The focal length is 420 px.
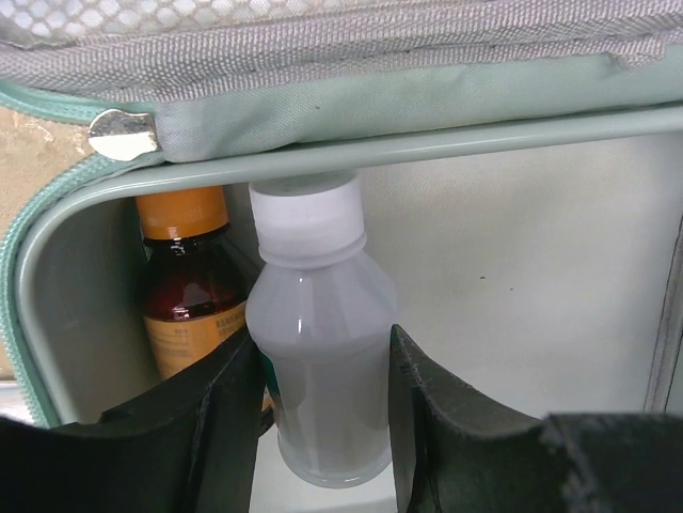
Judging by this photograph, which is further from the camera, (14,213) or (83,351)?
(14,213)

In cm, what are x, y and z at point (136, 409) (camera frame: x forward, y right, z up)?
(7.3, -3.8, -2.7)

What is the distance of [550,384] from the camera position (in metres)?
0.210

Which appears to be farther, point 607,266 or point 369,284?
point 607,266

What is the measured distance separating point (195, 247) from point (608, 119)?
0.400 feet

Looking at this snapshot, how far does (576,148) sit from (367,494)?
20.1 centimetres

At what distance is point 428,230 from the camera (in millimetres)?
176

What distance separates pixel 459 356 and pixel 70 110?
0.582 ft

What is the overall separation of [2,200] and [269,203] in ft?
0.446

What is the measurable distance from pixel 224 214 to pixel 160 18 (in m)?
0.072

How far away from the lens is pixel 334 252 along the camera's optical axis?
111mm

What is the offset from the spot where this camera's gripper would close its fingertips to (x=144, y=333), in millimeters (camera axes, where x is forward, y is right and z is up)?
(5, -67, -3)

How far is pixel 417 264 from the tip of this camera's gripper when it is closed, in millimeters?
55

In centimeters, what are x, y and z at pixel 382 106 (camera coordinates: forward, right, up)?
(8.7, 0.7, 3.2)

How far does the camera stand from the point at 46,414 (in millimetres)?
107

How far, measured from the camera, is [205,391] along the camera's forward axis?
0.083 metres

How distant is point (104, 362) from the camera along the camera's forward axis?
12.6 cm

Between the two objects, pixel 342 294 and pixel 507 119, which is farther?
pixel 342 294

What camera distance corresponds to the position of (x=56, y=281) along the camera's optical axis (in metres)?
0.105

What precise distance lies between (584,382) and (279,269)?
0.591 feet

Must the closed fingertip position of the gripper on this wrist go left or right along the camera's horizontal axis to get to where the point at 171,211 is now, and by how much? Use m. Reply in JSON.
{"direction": "left", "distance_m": 0.048}

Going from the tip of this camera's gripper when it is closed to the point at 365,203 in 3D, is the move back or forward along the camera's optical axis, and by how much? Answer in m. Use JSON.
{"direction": "forward", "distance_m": 0.022}

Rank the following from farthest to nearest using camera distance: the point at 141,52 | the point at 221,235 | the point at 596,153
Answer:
the point at 596,153, the point at 221,235, the point at 141,52

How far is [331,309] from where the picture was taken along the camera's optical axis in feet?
0.373

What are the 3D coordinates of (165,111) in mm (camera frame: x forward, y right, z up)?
(83, -37, 30)

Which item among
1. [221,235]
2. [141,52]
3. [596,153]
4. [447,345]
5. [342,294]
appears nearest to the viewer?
[141,52]

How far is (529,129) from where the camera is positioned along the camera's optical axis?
0.307 ft
